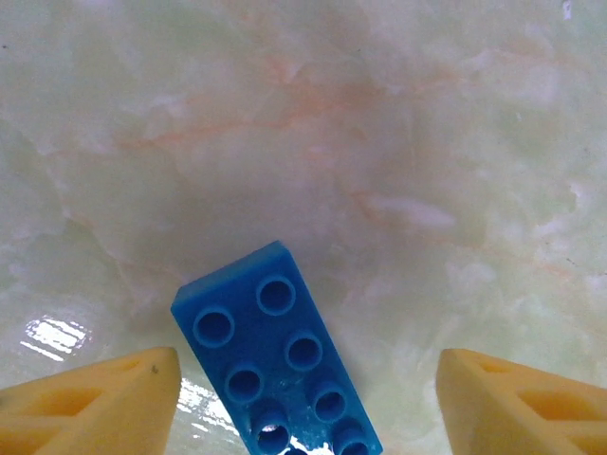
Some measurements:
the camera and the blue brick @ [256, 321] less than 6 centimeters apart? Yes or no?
No
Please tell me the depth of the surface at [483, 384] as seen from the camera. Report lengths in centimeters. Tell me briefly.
Approximately 7.1 centimeters.
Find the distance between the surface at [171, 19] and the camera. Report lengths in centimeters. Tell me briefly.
10.0 centimeters.
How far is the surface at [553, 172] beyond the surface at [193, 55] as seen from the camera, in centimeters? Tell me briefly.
The surface at [553, 172] sits 2.7 centimeters further back.
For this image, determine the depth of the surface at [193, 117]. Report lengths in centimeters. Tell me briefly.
Close to 10.3 centimeters.
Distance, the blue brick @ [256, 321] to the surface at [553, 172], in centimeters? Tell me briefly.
My estimate is 11.4 centimeters.
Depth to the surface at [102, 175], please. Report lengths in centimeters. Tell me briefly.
I'd estimate 10.0 centimeters.
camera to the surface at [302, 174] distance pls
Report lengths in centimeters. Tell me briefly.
Around 11.1 centimeters.
